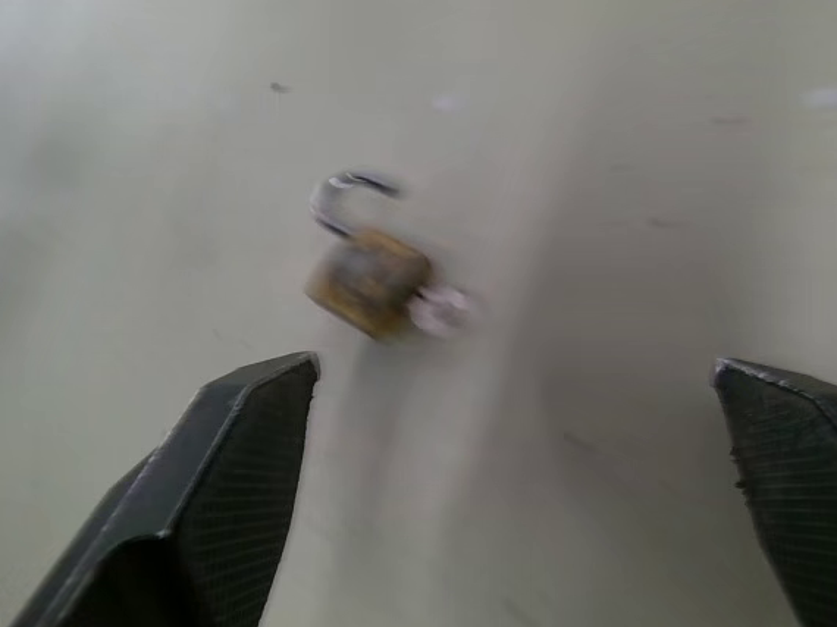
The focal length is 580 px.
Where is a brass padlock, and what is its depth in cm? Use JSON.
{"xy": [373, 282], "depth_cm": 12.2}
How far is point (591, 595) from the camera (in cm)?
9.1
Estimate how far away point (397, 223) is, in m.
0.138
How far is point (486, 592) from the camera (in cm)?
10.1
